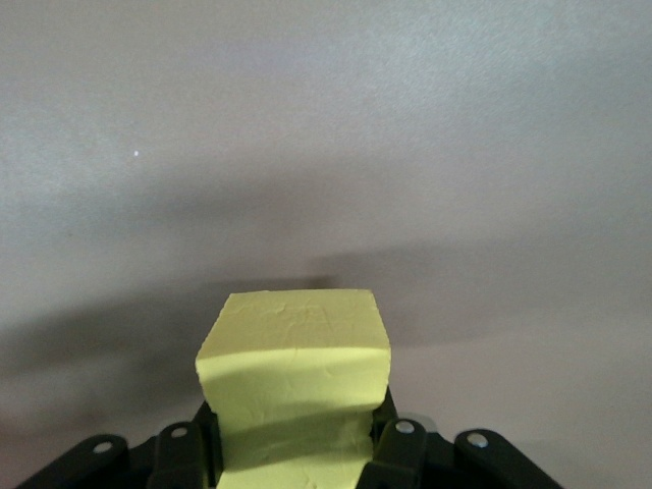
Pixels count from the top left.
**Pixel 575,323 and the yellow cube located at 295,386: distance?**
18.9 centimeters

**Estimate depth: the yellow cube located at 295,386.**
12.4 centimeters

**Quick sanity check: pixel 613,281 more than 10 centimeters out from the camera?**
yes

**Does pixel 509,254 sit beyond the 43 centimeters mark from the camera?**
no

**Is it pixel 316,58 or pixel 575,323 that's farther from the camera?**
pixel 575,323

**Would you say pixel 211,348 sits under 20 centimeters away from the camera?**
yes

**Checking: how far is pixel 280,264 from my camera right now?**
22.0 centimeters

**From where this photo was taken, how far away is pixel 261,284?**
22.4 centimeters

